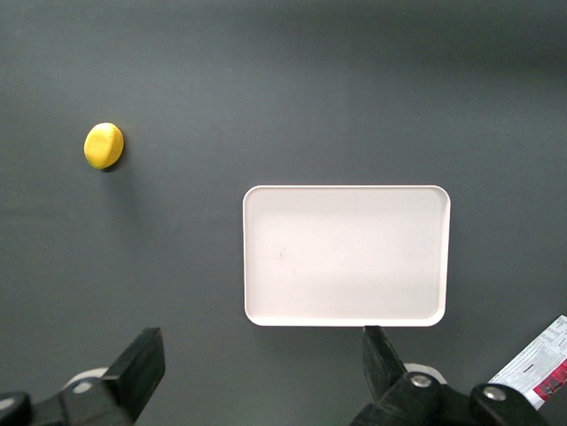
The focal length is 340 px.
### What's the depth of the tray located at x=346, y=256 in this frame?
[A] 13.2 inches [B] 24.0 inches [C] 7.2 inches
[B] 24.0 inches

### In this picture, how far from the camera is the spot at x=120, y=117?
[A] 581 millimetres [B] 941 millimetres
[A] 581 millimetres

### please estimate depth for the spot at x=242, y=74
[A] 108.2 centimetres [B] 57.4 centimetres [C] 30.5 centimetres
[B] 57.4 centimetres

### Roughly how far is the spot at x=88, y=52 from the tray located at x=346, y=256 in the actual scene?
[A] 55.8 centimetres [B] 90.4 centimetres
[A] 55.8 centimetres

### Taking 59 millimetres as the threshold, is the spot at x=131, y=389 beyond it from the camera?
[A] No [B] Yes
[B] Yes

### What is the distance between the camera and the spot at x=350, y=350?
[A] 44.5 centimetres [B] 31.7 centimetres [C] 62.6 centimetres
[C] 62.6 centimetres

